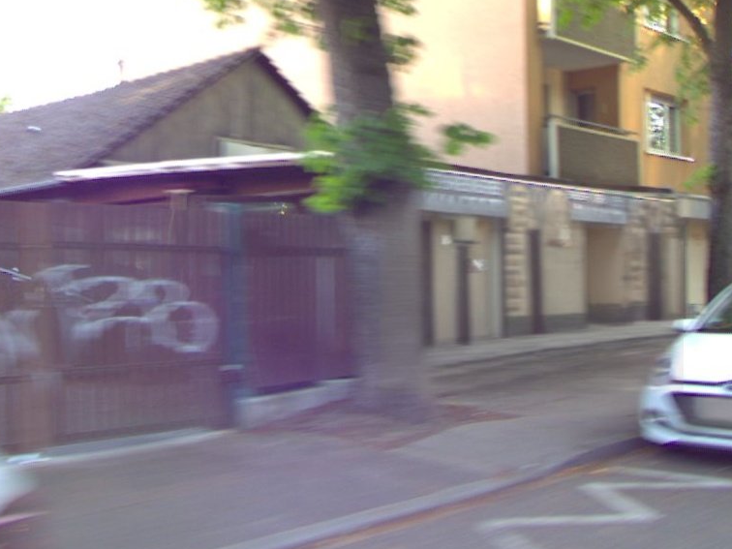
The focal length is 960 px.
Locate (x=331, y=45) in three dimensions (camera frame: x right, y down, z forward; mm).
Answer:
(-341, -2134, 9361)

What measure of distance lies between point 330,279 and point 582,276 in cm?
521

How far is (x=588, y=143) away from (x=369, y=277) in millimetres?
11495

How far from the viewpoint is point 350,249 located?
973 cm

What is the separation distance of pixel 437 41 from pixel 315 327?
38.1 feet

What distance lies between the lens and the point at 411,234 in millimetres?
9332

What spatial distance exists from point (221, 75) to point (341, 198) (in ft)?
25.9

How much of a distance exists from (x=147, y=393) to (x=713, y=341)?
15.1 feet

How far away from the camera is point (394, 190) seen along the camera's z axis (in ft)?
30.5

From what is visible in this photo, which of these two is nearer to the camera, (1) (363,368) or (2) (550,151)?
(1) (363,368)

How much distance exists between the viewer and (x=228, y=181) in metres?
12.6

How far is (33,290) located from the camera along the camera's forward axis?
714cm

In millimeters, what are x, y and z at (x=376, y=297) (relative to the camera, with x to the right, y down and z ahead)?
(69, 210, 9336)

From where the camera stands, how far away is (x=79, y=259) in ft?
24.8

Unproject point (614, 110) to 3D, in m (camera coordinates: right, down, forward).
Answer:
(5.17, -3.39, 22.10)

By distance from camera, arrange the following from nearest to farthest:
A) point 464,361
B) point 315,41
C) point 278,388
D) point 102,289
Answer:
point 102,289, point 278,388, point 315,41, point 464,361

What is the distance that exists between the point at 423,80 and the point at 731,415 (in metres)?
13.3

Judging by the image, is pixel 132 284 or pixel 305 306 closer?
pixel 132 284

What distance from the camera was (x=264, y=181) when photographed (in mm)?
12220

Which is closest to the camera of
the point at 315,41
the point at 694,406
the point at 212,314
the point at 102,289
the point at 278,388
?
the point at 102,289

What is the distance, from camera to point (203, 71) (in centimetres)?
1665

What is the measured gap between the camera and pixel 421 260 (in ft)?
30.9

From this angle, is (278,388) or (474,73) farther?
(474,73)
